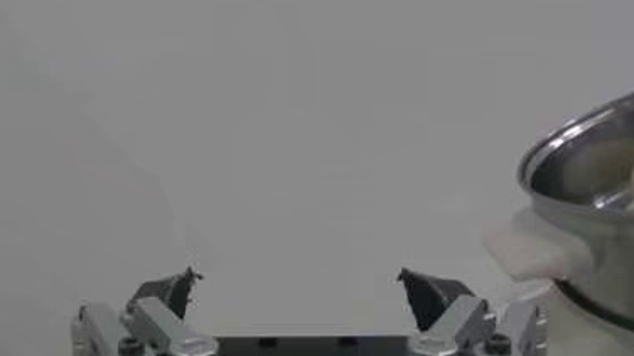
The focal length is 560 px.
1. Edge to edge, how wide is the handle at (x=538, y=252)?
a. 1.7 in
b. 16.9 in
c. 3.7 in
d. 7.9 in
a
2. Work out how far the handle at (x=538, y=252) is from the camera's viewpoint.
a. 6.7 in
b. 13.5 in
b
